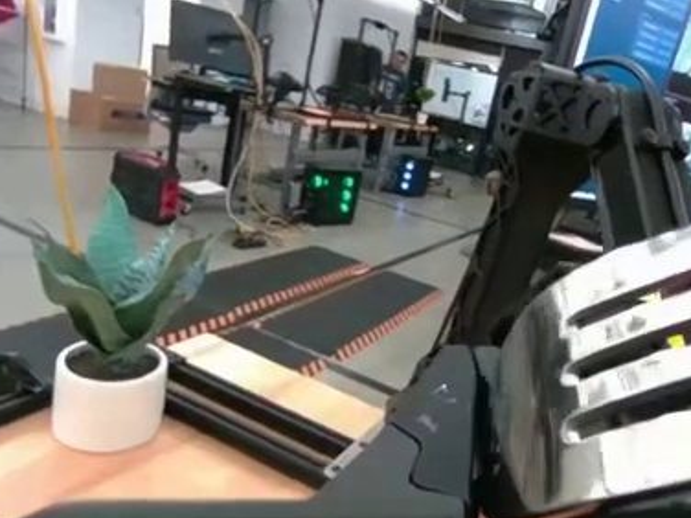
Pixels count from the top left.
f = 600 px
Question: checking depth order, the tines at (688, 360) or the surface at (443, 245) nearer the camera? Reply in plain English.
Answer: Between the surface at (443, 245) and the tines at (688, 360), the nearer to the camera turns out to be the tines at (688, 360).

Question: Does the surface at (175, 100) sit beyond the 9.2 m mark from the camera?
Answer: Nope.

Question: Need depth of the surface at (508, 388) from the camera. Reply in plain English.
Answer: Measured from the camera, the surface at (508, 388) is 0.08 m away.

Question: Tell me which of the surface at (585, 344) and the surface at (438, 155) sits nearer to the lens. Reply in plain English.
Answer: Of the surface at (585, 344) and the surface at (438, 155), nearest the camera position is the surface at (585, 344).

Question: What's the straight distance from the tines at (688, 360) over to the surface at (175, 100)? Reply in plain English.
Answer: The real-world distance between the tines at (688, 360) and the surface at (175, 100) is approximately 4.47 m.

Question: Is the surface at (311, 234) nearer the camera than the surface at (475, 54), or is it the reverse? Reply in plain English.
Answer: Comparing the surface at (311, 234) and the surface at (475, 54), the smaller distance from the camera belongs to the surface at (311, 234).

